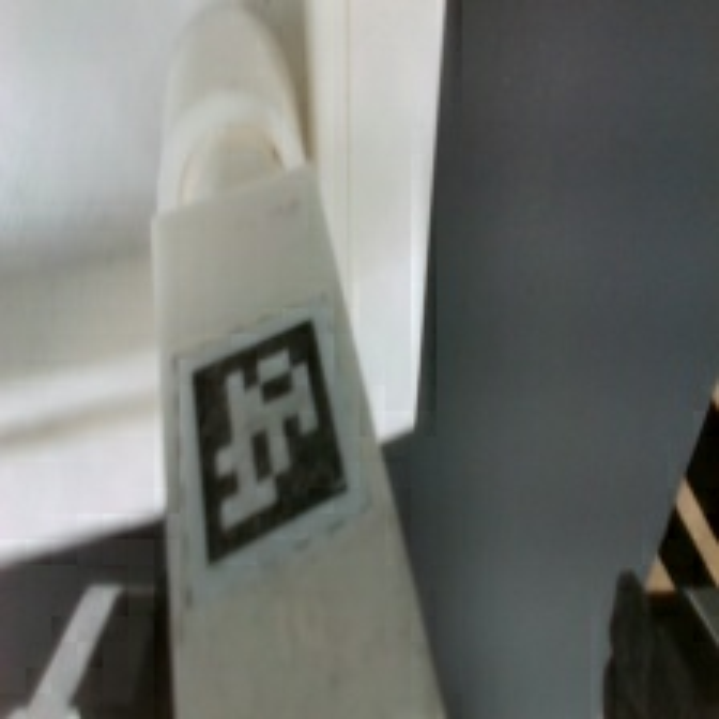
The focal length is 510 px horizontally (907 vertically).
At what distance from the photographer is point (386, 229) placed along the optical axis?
0.13 metres

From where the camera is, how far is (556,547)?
24.9cm

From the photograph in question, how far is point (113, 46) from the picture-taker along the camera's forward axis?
0.12 metres

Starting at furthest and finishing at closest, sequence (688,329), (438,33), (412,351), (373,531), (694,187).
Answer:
1. (688,329)
2. (694,187)
3. (412,351)
4. (438,33)
5. (373,531)

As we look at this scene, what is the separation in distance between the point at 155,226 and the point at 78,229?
2.13 inches

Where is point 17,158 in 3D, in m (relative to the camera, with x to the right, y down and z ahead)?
(-0.087, -0.028, 0.127)

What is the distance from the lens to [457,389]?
0.638 ft

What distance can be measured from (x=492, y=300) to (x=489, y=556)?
88 mm

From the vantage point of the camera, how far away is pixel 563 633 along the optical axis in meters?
0.28

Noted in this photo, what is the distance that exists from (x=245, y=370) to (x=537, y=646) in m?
0.24

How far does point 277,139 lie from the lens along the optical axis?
11.4 centimetres

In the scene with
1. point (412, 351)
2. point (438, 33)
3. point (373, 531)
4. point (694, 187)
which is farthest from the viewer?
point (694, 187)

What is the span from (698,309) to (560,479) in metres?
0.07

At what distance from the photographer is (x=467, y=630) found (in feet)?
0.85

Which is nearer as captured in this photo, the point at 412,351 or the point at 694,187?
the point at 412,351

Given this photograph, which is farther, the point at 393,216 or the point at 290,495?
the point at 393,216

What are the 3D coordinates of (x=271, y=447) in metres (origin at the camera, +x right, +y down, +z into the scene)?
(-0.015, 0.008, 0.079)

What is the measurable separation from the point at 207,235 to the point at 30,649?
6.19 inches

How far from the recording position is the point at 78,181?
133 millimetres

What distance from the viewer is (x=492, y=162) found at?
161 mm

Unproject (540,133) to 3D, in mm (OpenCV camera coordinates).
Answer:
(56, -39, 161)

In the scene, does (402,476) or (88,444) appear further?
(402,476)

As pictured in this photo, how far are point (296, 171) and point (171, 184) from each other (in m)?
0.03
